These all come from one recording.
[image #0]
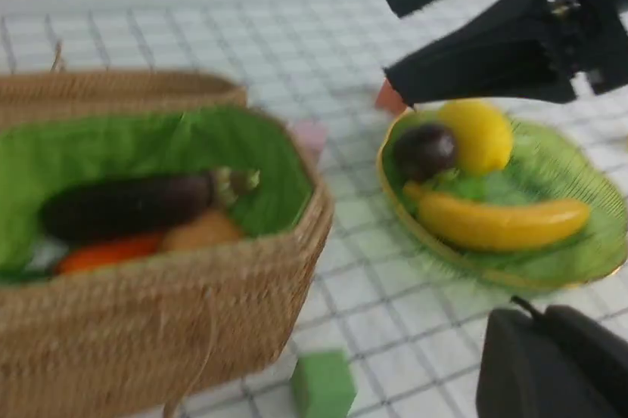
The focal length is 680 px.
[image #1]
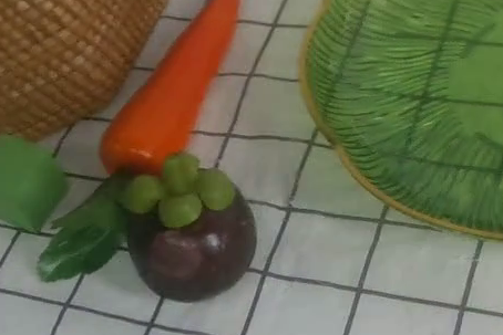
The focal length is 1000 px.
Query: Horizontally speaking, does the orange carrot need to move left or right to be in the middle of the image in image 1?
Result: right
